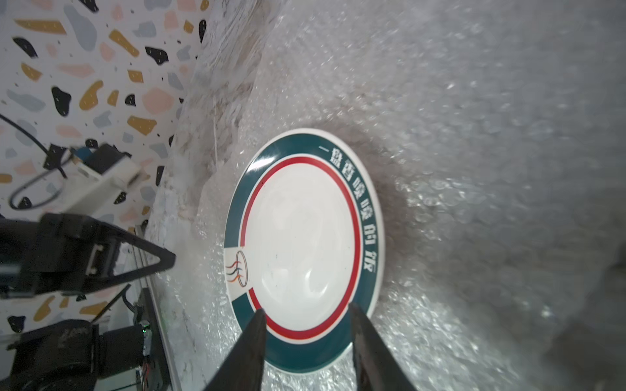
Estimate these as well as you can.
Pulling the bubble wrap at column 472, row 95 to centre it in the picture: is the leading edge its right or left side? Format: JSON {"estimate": "left"}
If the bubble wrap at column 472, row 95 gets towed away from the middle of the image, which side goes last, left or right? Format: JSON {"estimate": "left"}
